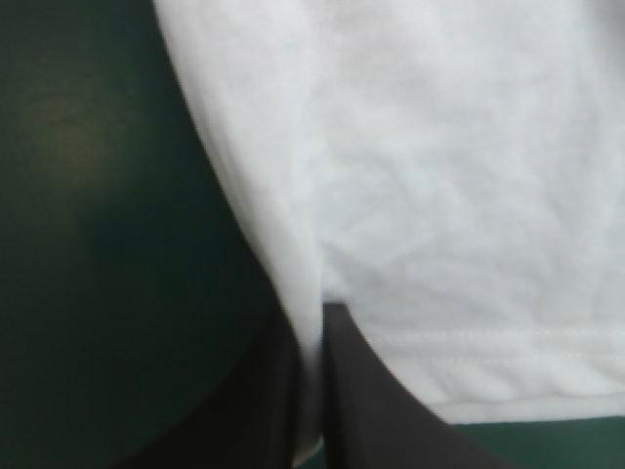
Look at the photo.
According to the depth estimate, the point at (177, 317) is 11.0cm from the camera.
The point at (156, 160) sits 9.5cm from the camera.
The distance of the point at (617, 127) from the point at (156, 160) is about 9.7cm.
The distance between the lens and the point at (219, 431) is 6.7cm.
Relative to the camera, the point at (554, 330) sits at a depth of 12.1cm.
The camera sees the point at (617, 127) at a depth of 10.5cm.
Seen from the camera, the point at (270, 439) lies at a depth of 6.5cm.
